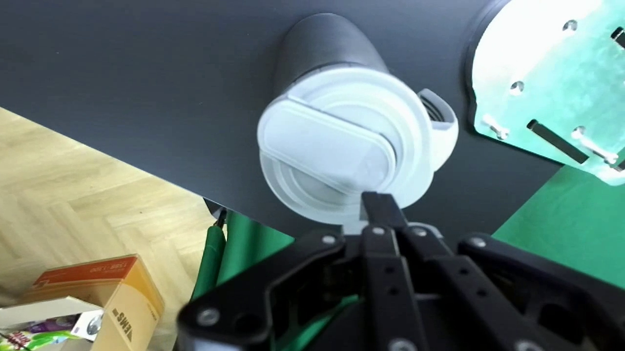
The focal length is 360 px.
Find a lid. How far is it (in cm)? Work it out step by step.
Pixel: (345, 125)
Endpoints: (261, 165), (429, 119)
Size in the image = √((429 - 261)² + (165 - 119)²) = 174 px
Real size ≈ 8.7 cm
Distance from the camera = focal length · real size / size in the image = 360 · 8.7 / 174 = 18.0 cm
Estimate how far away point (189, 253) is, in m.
1.487
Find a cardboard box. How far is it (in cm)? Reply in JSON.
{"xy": [103, 290], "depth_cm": 131.3}
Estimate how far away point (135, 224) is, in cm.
139.5
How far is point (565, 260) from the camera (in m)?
0.478
